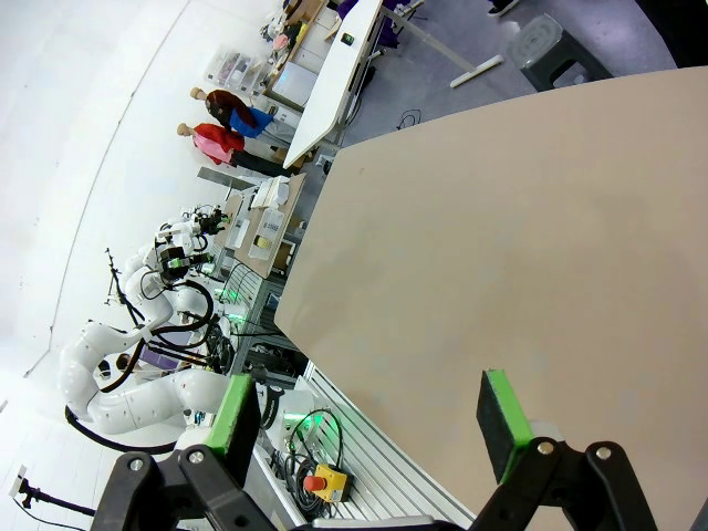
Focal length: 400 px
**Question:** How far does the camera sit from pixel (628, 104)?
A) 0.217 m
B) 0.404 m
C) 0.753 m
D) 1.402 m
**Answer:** B

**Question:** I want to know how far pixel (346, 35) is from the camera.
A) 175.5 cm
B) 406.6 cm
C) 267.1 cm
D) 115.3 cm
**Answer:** A

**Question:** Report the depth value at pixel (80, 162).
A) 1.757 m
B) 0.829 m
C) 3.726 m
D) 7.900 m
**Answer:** C

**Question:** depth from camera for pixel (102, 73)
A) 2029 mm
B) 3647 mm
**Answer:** B

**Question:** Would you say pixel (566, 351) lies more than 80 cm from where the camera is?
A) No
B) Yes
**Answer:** A

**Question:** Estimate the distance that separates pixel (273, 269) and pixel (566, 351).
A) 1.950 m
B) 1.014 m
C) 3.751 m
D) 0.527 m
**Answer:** A

